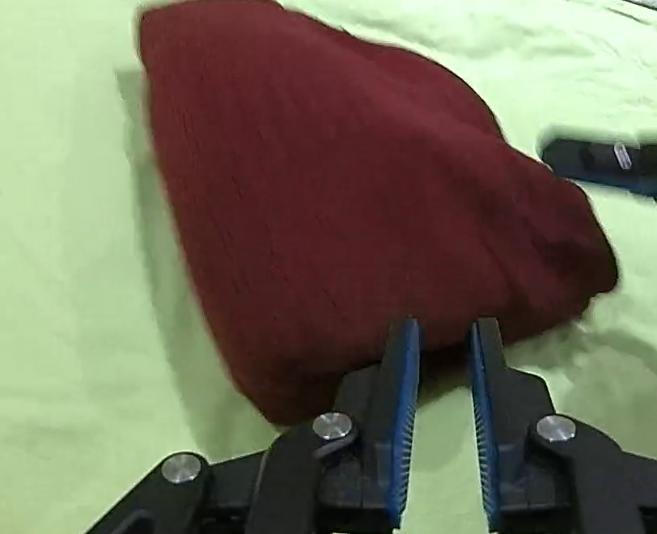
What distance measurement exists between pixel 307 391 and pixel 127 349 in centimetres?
9.3

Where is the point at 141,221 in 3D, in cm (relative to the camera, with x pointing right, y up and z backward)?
(-10.4, 2.2, -26.3)

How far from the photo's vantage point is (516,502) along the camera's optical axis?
0.068m

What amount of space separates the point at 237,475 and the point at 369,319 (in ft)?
0.378

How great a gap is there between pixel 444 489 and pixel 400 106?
7.43 inches

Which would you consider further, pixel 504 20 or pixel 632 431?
pixel 504 20

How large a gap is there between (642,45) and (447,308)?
678 mm

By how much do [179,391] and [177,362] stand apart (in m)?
0.014

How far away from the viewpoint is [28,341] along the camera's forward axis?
0.206 meters

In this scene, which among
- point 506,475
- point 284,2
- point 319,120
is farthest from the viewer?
point 284,2

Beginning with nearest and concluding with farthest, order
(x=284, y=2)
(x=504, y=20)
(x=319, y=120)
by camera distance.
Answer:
(x=319, y=120)
(x=284, y=2)
(x=504, y=20)

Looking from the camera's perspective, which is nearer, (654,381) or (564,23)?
(654,381)

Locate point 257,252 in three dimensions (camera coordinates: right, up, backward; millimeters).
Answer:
(-27, 5, -192)

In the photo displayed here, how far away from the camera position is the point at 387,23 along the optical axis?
44.3 centimetres

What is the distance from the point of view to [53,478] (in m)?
0.177

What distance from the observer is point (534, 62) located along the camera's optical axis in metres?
0.491

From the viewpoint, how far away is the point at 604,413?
0.764 ft

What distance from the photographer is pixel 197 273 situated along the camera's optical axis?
0.663 ft

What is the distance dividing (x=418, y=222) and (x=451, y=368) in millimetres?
80

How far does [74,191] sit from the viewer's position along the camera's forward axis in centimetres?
26.0

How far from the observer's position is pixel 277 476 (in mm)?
74

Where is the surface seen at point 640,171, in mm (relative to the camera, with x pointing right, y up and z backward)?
(115, 34, -159)

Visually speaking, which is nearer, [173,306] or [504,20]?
[173,306]
